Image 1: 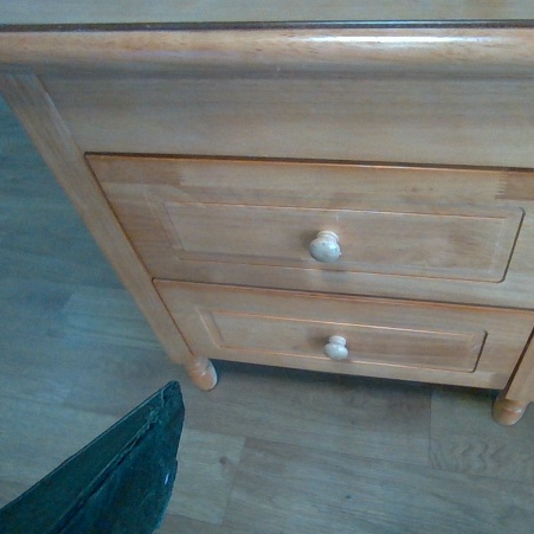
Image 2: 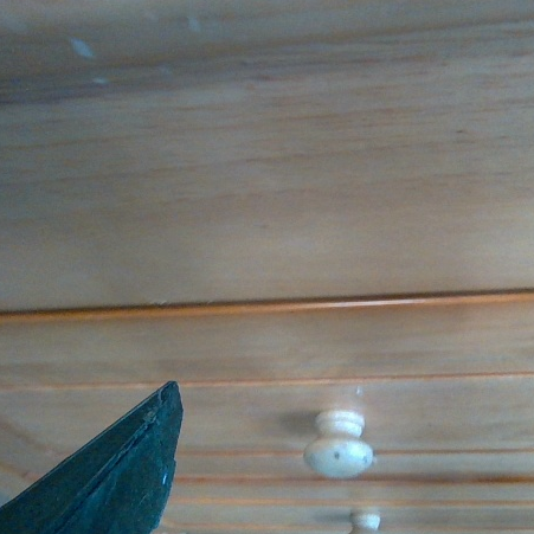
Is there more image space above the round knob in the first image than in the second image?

no

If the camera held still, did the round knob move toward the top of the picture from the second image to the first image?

yes

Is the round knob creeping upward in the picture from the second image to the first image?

yes

